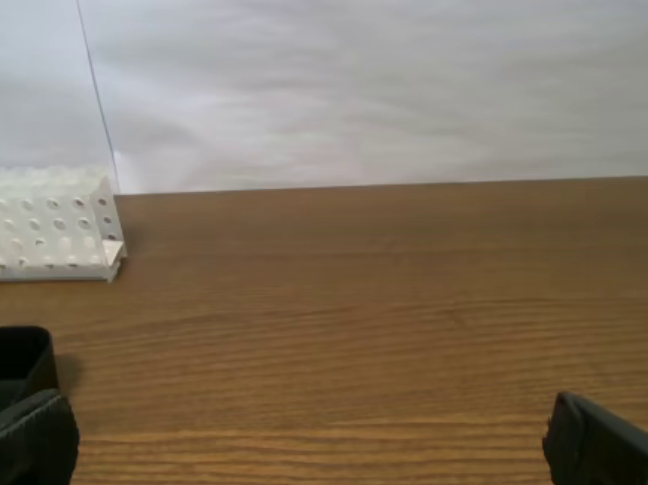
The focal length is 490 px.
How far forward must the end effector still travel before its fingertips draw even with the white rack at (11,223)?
roughly 11.7 in
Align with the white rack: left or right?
left
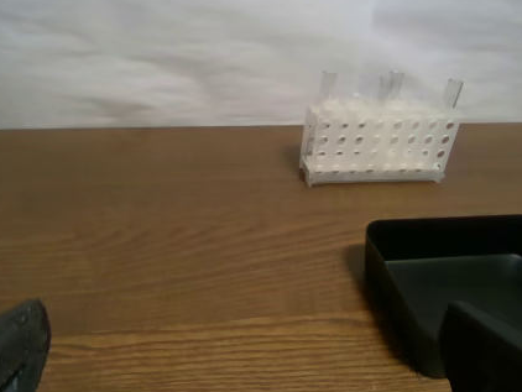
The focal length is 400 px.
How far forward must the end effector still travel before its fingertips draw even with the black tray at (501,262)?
roughly 9.5 in
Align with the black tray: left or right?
right
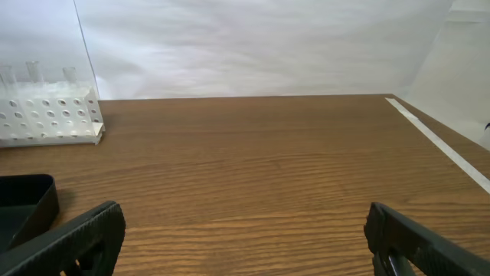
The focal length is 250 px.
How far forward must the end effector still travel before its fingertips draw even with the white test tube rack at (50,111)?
roughly 10.3 in
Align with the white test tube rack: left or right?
left
